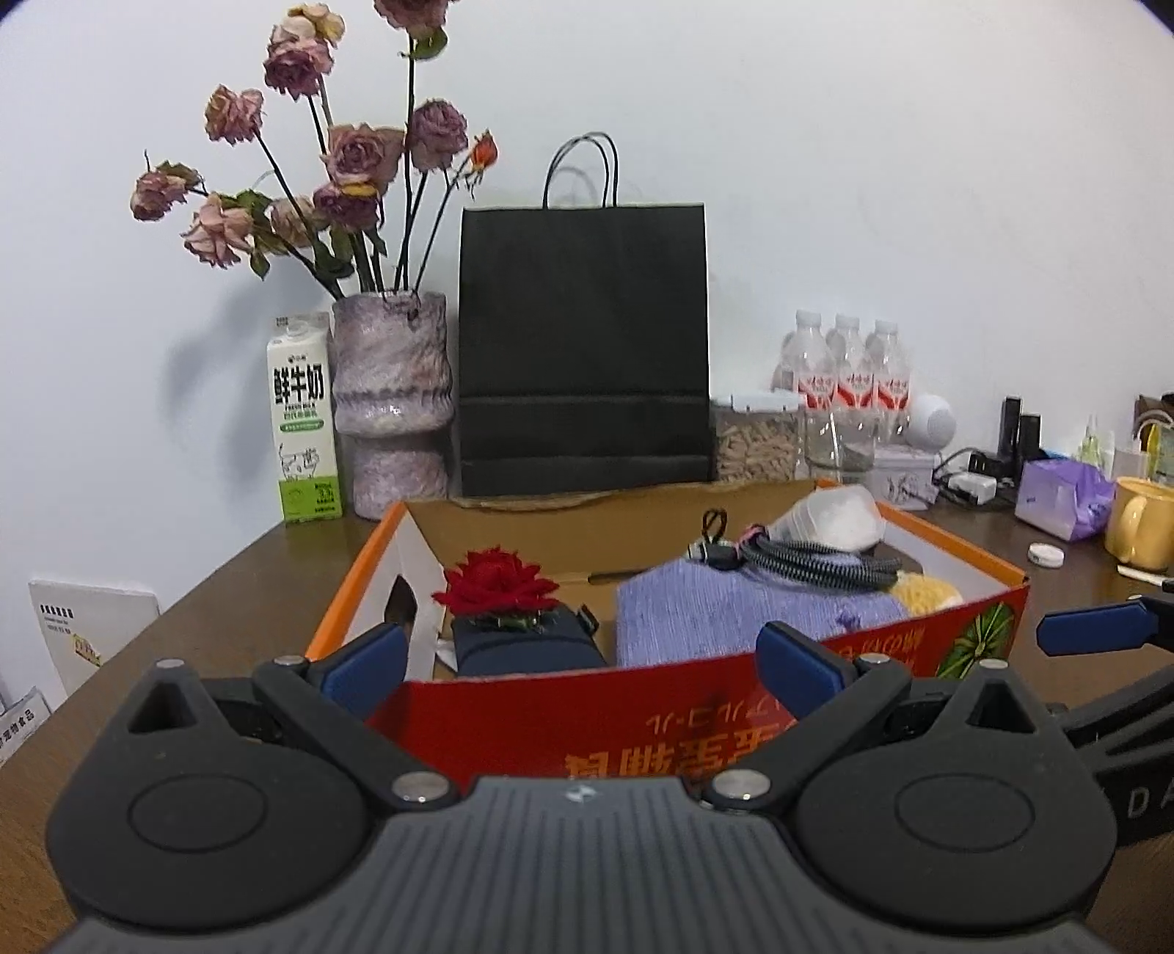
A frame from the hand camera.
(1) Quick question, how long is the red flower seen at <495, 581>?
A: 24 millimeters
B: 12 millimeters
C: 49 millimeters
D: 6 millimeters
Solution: C
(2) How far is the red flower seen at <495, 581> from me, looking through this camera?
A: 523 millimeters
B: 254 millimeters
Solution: B
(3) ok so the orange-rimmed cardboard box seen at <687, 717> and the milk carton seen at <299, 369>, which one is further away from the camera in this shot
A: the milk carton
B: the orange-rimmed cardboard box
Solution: A
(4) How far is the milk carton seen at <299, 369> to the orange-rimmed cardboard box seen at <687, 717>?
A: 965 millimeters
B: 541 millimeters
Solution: B
